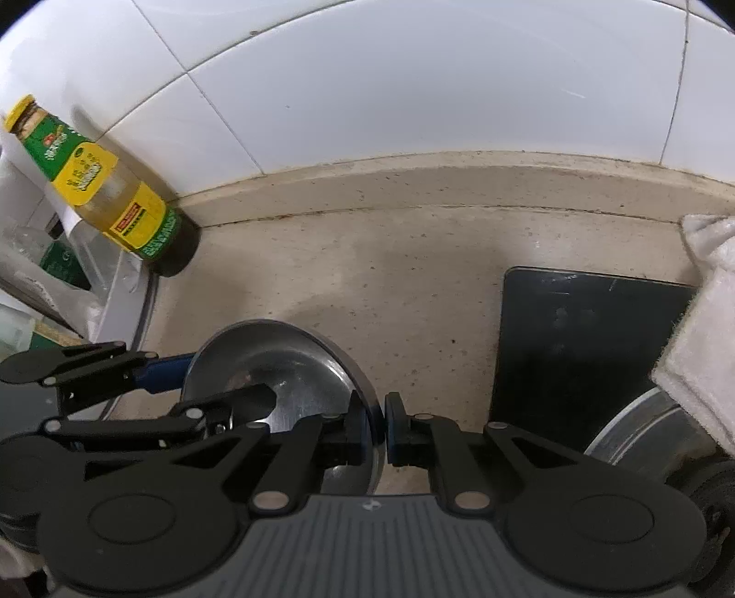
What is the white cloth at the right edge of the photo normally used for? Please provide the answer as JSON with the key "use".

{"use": "wiping and drying surfaces or dishes"}

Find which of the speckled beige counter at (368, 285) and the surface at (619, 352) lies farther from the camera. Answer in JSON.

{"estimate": "speckled beige counter at (368, 285)"}

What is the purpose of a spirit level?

A spirit level is used to check whether a surface is perfectly horizontal or vertical.

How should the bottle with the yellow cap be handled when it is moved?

It should be gripped firmly around the body and kept upright to avoid tipping or spilling.

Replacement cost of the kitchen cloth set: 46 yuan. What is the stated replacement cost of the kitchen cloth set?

46 yuan

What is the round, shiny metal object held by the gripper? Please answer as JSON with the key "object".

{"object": "metal bowl"}

